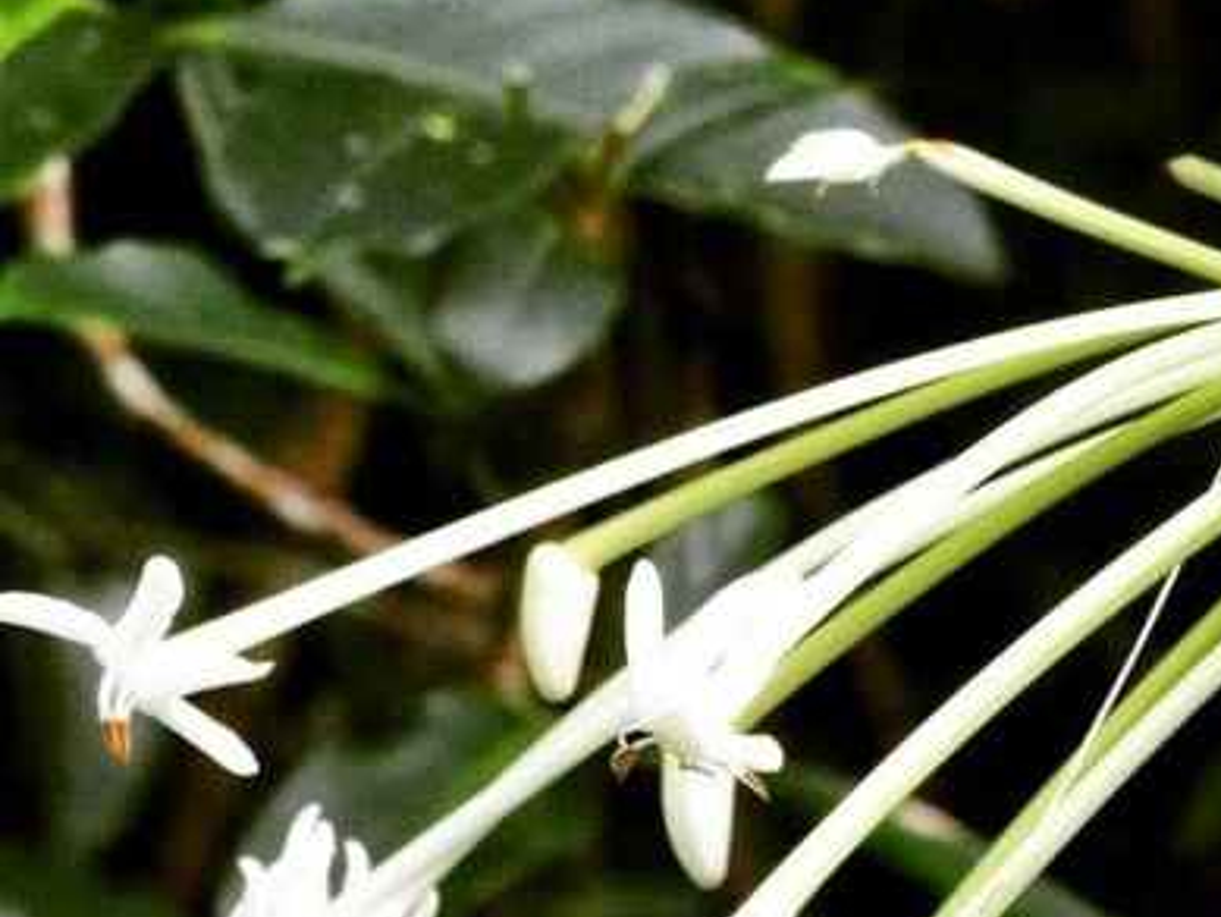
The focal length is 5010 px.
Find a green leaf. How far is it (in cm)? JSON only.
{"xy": [522, 105], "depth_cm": 71.9}
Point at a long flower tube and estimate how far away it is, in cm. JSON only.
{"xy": [717, 444], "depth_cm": 53.0}
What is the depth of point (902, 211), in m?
0.71
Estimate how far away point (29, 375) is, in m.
1.02
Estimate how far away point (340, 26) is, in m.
0.74
